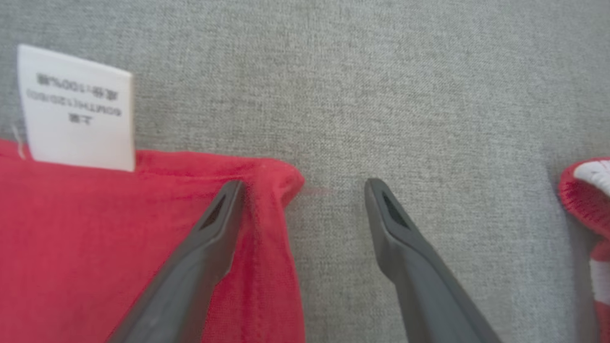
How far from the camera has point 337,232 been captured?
0.10 m

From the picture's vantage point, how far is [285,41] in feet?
0.40

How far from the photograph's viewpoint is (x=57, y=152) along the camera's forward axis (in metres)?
0.10

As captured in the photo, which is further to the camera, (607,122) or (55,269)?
(607,122)

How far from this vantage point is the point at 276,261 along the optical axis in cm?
10.1

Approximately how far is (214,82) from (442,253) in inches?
4.12

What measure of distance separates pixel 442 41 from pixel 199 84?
0.350 feet

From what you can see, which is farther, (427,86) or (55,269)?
(427,86)

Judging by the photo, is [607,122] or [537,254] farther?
[607,122]

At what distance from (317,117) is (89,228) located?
8.5 cm

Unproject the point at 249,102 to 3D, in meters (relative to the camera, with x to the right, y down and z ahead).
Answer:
(-0.020, -0.025, 0.113)

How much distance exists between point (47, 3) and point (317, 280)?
0.14m

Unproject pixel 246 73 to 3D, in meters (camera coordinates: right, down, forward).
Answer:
(-0.022, -0.037, 0.116)

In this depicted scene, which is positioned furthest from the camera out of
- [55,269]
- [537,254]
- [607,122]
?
[607,122]

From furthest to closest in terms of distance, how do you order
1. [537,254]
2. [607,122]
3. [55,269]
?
[607,122] > [537,254] > [55,269]

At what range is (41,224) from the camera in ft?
0.32

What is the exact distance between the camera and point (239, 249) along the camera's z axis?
10.3 centimetres

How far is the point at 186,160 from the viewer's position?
0.348ft

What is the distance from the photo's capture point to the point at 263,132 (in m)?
0.11

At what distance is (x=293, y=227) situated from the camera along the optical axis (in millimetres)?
103

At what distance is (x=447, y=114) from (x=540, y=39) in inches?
3.07

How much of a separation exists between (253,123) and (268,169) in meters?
0.02

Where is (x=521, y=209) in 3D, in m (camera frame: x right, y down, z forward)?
(0.088, 0.015, 0.119)
